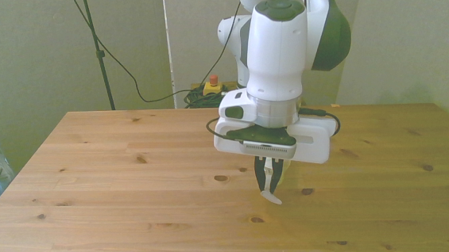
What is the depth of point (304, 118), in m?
0.51
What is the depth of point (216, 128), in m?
0.55
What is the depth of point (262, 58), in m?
0.44
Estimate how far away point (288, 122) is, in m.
0.49
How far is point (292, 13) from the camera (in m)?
0.42
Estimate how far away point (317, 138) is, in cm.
51.1
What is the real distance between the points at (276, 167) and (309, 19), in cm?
26.2
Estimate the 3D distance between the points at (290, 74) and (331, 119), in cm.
11.8
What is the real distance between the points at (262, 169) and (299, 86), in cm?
18.2
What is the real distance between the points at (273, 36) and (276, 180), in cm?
28.1
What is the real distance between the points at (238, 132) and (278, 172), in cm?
11.1
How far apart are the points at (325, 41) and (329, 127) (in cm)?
13.9
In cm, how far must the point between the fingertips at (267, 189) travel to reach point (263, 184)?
2.6
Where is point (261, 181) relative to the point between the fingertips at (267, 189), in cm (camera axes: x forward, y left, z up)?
-2.1, 1.6, 1.9
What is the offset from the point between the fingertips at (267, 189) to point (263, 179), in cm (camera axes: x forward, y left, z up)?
-2.5, 1.3, 2.5
